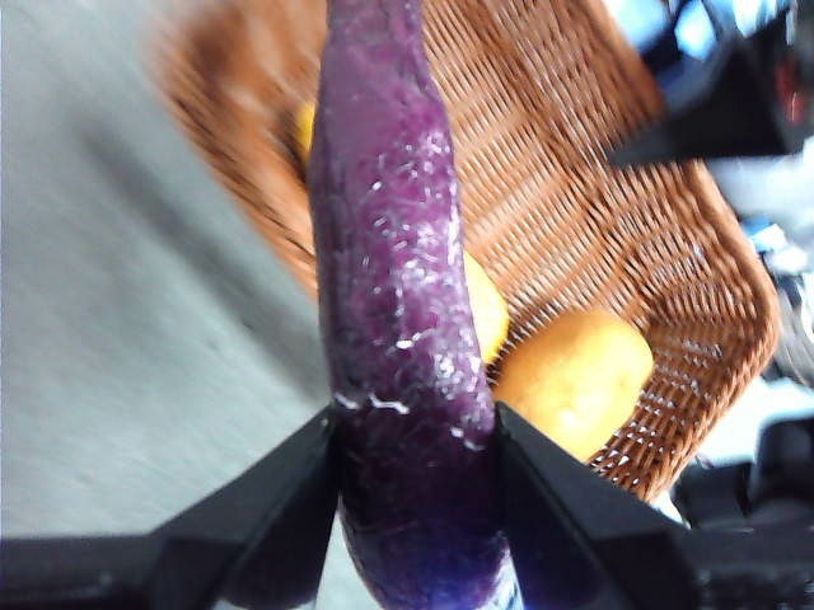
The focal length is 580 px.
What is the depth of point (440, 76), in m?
0.320
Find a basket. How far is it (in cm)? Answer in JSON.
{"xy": [543, 85], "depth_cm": 32.2}
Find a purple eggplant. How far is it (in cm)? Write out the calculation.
Location: (413, 407)
Edges: (321, 314), (467, 297)
Size in pixels = √((467 − 321)² + (314 − 297)²) = 147 px
Actual size ≈ 2.8 cm
Depth = focal length × actual size / size in pixels = 580 × 2.8 / 147 = 11.0 cm
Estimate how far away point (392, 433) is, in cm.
10.2
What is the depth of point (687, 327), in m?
0.350
